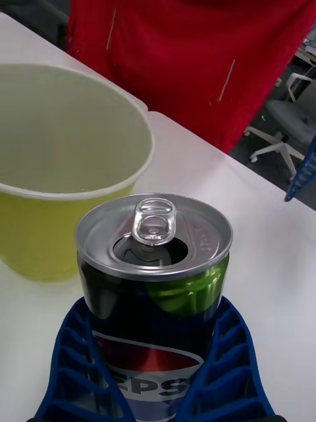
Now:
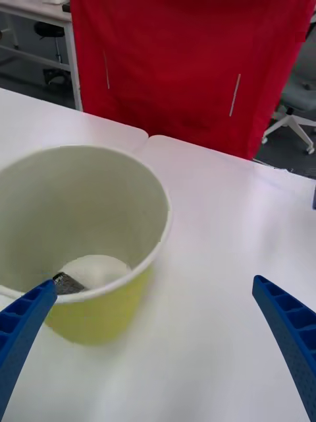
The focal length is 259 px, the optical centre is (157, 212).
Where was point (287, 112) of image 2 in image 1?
[282, 139]
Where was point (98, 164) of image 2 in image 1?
[93, 100]
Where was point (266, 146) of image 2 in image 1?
[254, 164]
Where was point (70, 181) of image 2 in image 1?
[60, 110]
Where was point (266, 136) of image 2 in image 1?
[257, 156]
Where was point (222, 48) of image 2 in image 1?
[240, 44]
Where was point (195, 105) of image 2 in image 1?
[200, 94]
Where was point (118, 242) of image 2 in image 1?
[91, 192]
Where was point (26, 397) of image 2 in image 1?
out of view
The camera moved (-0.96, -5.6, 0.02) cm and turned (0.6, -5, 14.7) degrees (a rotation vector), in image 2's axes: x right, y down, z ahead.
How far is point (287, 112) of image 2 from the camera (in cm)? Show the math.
Same point in image 1: (282, 139)
Lens distortion: small
Without the rotation = (282, 139) rotated by (-0.6, 5, -14.7) degrees = (287, 105)
Shift in y = 105 − 112 = -7 px, too small to triangulate
Estimated depth ≈ 218.0 cm
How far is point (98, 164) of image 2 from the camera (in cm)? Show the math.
Same point in image 1: (93, 100)
Lens distortion: small
Without the rotation = (93, 100) rotated by (-0.6, 5, -14.7) degrees = (91, 122)
Shift in y = 122 − 164 = -42 px
Pixels from centre = 122 − 212 = -90 px
Depth = (focal length × move down − pixels from centre × move ahead) / shift = (259 × (-5.6) − (-90) × 0.02) / (-42) = (-1450.4 − (-1.8)) / (-42) = -1448.6 / (-42) = 34.5 cm
